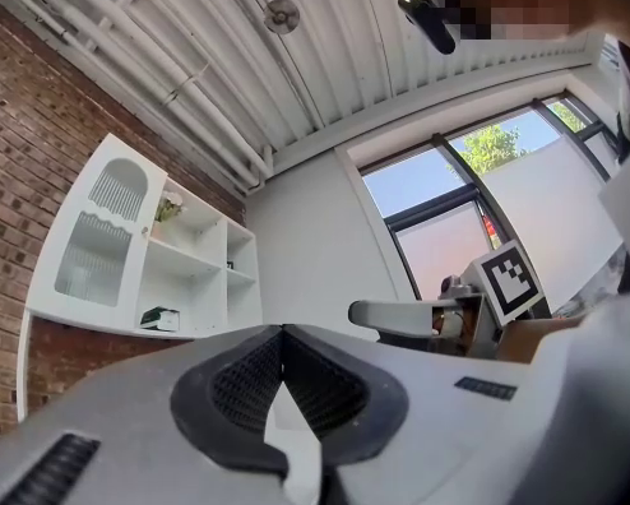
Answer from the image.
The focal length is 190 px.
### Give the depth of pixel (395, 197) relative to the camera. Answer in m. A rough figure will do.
1.7m

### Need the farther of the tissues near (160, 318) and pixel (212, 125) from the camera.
pixel (212, 125)

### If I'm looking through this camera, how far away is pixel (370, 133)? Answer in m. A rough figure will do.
1.7m

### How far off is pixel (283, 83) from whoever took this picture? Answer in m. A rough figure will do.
1.3m

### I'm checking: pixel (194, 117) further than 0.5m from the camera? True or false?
true

